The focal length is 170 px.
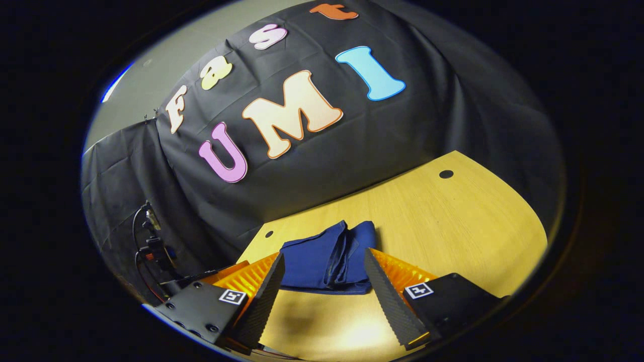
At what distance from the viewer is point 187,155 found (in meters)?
0.674

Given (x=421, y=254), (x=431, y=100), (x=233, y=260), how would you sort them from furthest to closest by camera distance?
(x=233, y=260), (x=431, y=100), (x=421, y=254)

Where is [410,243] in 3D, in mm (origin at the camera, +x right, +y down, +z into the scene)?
(215, 161, 328)

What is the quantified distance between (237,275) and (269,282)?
0.089 ft

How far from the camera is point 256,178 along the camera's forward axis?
708mm

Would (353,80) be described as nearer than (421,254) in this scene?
No

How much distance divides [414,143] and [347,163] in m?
0.292

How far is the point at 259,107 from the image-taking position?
22.26 inches

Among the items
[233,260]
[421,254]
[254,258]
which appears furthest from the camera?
[233,260]

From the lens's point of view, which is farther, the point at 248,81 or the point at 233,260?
the point at 233,260

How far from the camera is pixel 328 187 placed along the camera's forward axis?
691 mm

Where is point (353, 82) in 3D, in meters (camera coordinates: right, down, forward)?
(0.115, -0.429, 0.465)

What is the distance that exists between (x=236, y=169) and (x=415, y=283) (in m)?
0.800

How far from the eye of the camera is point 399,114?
495 millimetres

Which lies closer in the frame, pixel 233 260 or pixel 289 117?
pixel 289 117

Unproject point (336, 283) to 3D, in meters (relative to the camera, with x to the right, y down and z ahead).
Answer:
(0.030, 0.240, 0.286)

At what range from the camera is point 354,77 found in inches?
17.82

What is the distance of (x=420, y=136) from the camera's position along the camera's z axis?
0.524 metres

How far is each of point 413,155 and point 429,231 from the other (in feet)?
1.268

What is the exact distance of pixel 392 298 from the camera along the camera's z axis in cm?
6.6

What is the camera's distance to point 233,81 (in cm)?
51.6

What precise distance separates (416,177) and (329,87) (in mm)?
517

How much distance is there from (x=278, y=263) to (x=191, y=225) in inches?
41.21
